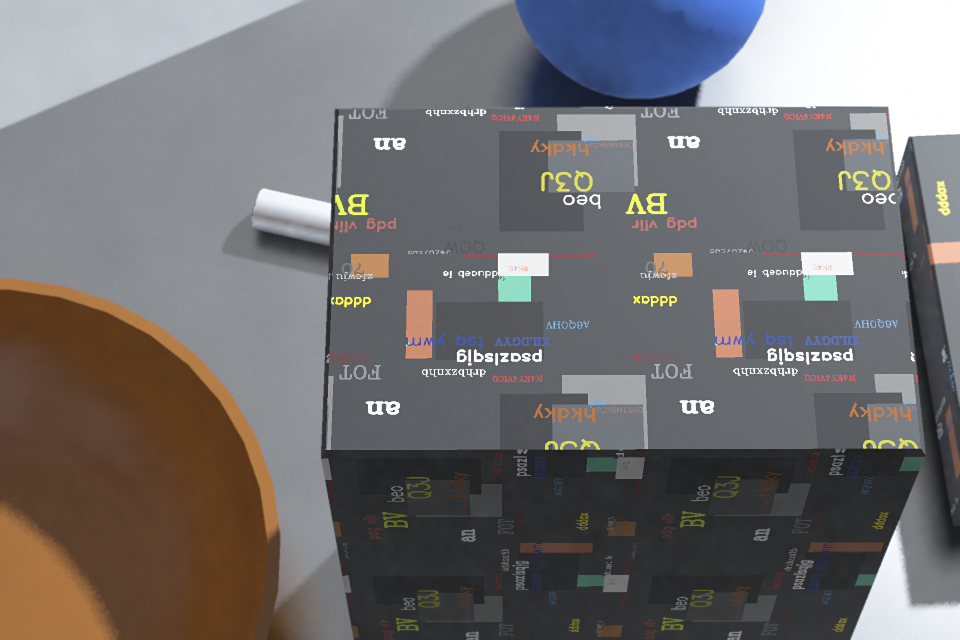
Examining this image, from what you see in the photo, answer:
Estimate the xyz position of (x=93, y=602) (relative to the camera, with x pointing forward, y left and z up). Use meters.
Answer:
(0.507, 0.090, -0.066)

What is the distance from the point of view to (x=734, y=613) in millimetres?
403

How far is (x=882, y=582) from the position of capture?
51.2 cm

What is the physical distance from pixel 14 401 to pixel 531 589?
18.0 cm

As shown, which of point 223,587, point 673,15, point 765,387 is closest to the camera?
point 765,387

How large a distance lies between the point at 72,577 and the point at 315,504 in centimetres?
6.0

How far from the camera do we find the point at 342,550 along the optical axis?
376 millimetres

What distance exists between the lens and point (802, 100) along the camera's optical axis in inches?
22.72

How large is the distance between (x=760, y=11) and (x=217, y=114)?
0.146 m

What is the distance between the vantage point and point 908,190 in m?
0.548

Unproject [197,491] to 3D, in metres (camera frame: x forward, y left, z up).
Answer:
(0.506, 0.066, -0.040)

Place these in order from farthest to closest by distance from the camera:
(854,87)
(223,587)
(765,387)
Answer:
(854,87) → (223,587) → (765,387)

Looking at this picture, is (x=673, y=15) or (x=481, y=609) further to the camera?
(x=673, y=15)

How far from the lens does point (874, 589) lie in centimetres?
51.1

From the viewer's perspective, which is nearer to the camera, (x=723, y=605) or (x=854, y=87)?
(x=723, y=605)

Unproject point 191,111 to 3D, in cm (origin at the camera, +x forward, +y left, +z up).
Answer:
(57.8, 7.7, 5.6)

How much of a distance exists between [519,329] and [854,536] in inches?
2.76

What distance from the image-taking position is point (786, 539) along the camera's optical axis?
14.62 inches

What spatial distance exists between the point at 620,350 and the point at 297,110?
246 millimetres

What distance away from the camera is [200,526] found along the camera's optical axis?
50.5 centimetres

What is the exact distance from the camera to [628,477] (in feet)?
1.144

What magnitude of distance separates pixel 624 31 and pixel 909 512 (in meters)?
0.136
